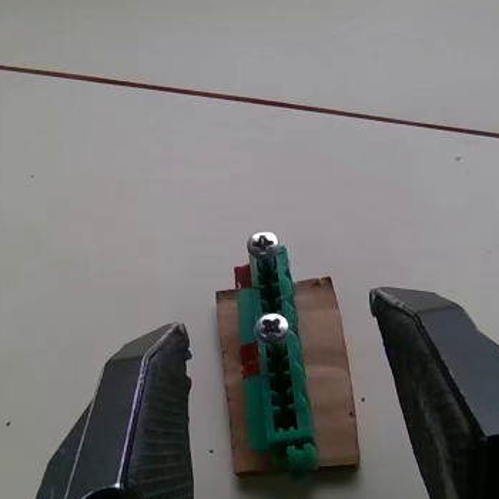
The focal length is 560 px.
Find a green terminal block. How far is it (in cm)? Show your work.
Pixel: (278, 412)
Endpoints: (252, 237), (285, 469)
Apparent span = √((285 − 252)² + (469 − 237)²) = 234 px
True span ≈ 4.9 cm
Distance from the camera = focal length × true span ÷ apparent span = 560 × 4.9 ÷ 234 = 11.7 cm
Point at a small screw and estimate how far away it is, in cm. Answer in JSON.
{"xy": [273, 327], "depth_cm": 11.1}
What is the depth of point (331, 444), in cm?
11.5
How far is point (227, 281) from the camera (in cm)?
14.3
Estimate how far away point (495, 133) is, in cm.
15.9
